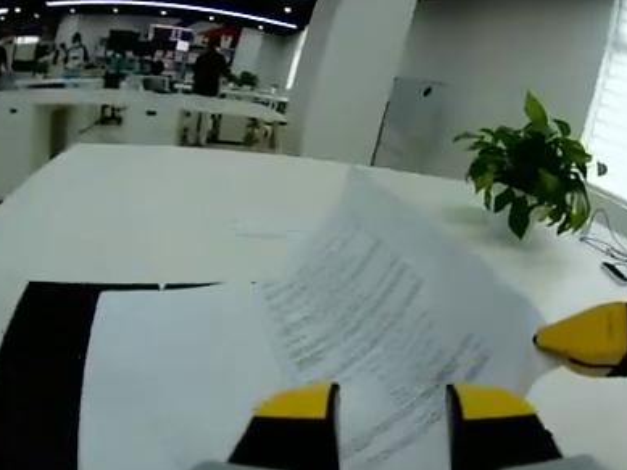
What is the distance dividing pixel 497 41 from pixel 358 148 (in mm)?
1720

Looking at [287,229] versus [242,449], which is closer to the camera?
[242,449]

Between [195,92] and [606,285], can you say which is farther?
[195,92]

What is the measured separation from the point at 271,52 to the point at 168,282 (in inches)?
276.61

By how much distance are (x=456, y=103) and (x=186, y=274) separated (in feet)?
10.62

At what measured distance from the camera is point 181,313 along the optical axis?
0.33m

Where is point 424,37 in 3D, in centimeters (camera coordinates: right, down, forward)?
(119.4, -235.1, 336.6)

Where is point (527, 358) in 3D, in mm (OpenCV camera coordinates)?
(105, 65, 139)

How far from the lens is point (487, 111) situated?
2590 millimetres

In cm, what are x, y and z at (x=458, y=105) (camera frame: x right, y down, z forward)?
(135.5, -127.4, 289.6)

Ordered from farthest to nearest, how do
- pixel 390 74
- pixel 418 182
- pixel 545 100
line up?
1. pixel 390 74
2. pixel 545 100
3. pixel 418 182

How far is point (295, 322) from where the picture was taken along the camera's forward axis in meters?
0.34

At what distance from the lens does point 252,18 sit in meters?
5.79

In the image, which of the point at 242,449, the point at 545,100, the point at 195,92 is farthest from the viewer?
the point at 195,92

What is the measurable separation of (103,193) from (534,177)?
0.94m

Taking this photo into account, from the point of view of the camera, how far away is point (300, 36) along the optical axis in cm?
588.2

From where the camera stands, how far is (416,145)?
11.012 feet

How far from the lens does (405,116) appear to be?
11.175ft

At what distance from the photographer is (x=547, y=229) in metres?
0.96

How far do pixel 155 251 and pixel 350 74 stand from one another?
2.71 m

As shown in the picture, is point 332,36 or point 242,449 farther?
point 332,36

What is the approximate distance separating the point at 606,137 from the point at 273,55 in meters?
6.26

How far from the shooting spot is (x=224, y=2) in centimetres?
537.0
